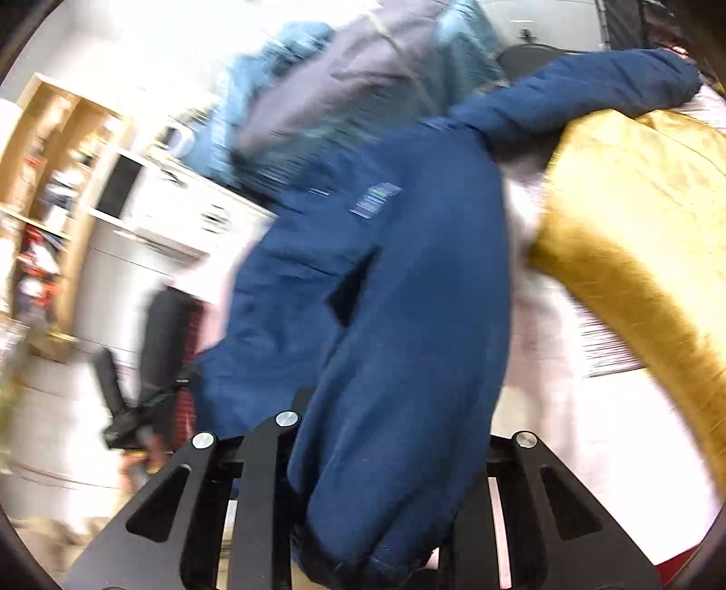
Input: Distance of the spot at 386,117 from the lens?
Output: around 75.5 cm
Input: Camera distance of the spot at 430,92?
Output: around 65.2 cm
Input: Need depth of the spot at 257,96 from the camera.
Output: around 114.1 cm
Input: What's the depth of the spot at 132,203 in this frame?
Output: around 95.2 cm
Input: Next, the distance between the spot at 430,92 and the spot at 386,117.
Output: around 16.8 cm
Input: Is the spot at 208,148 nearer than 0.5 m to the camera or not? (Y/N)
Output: N
